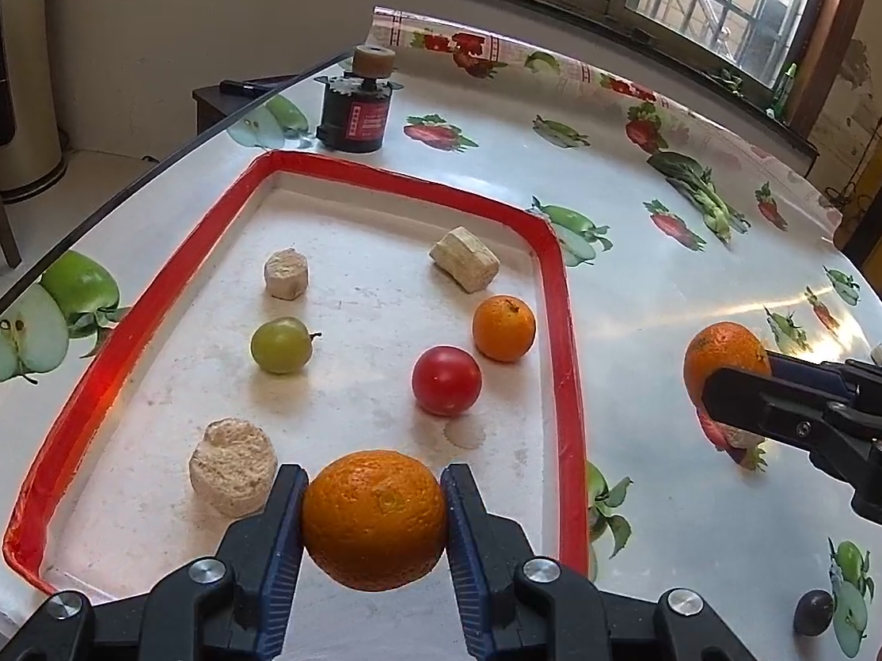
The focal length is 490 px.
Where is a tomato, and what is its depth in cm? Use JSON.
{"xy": [446, 380], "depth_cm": 21.2}
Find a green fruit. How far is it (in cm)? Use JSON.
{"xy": [280, 347], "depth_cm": 21.5}
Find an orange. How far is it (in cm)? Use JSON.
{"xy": [374, 518], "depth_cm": 10.0}
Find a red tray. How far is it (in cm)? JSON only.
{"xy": [572, 388], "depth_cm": 22.2}
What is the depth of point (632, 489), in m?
0.219
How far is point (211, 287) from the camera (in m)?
0.260
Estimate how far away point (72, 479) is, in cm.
16.5
